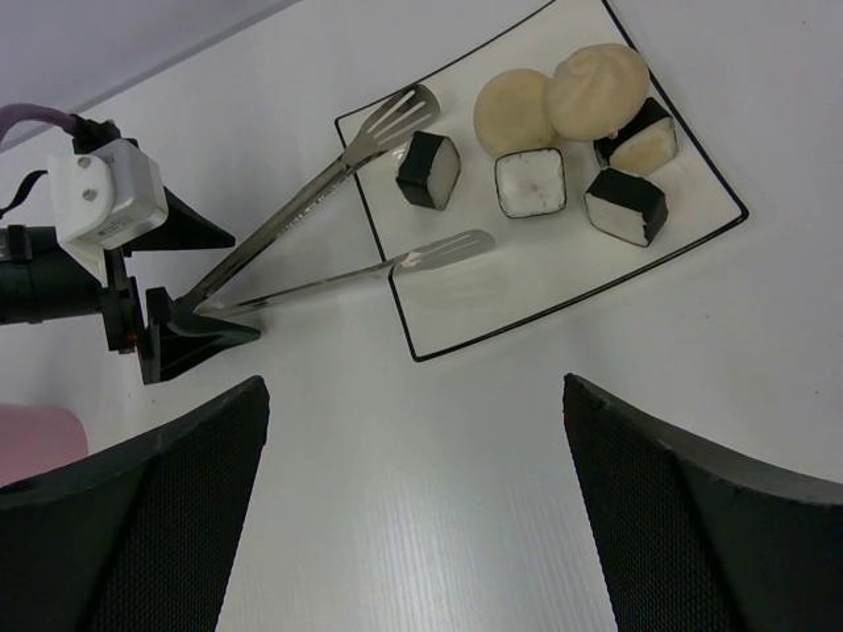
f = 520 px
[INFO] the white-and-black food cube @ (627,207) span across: 5.2 cm.
